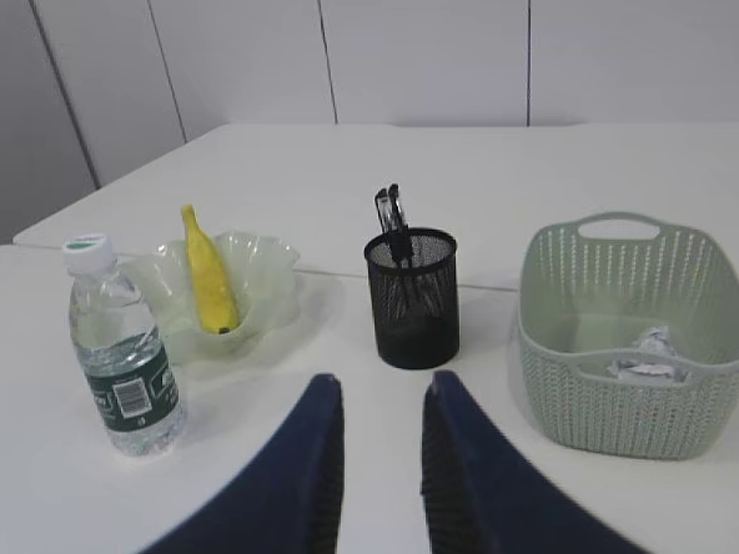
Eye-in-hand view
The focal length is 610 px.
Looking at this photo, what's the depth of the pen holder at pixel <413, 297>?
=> 0.518 m.
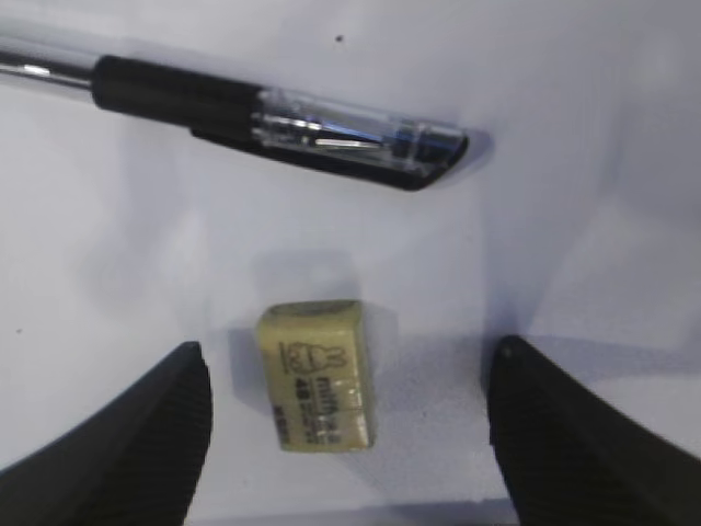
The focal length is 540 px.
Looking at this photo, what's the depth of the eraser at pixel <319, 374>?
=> 0.112 m.
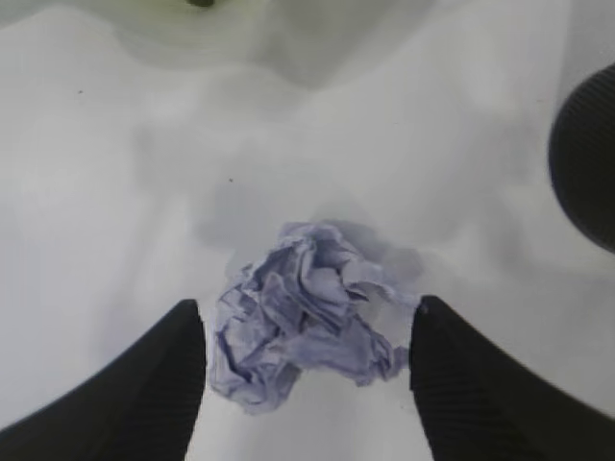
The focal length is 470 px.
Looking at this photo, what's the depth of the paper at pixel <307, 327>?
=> 0.139 m.
